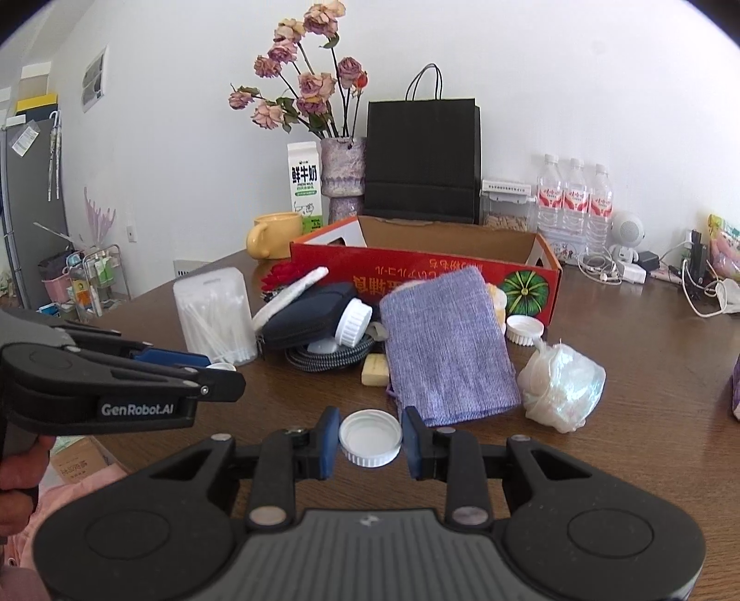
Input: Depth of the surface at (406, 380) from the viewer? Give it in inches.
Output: 9.9 in
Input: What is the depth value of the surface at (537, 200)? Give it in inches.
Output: 25.5 in
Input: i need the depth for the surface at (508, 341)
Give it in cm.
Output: 33.2 cm
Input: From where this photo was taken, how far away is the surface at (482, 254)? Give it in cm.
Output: 55.4 cm
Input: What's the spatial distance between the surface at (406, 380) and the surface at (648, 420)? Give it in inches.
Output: 8.4 in
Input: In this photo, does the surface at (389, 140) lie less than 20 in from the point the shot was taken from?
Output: no
